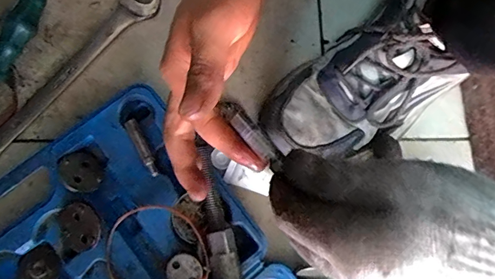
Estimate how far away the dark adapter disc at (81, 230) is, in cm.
36.1
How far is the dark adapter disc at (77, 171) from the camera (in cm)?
37.7
